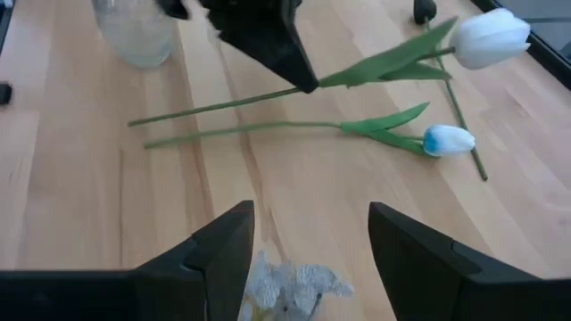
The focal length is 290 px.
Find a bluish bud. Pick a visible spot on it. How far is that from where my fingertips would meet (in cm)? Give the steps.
Where the fingertips would meet: at (314, 211), depth ≈ 10.9 cm
Bluish bud: at (446, 141), depth ≈ 28.7 cm
Ahead = object depth − fingertip depth = 28.7 − 10.9 = 17.8 cm
Right of the fingertips ≈ 14.9 cm
Down from the fingertips ≈ -3.9 cm
Total distance = √(ahead² + right² + down²) = √(17.8² + 14.9² + (-3.9)²) = 23.5 cm
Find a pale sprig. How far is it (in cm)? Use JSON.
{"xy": [290, 284], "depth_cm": 18.3}
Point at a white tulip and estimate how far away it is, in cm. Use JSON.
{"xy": [486, 39], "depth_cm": 22.7}
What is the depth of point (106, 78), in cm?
30.7
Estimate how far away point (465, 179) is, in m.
0.305
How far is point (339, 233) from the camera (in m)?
0.251
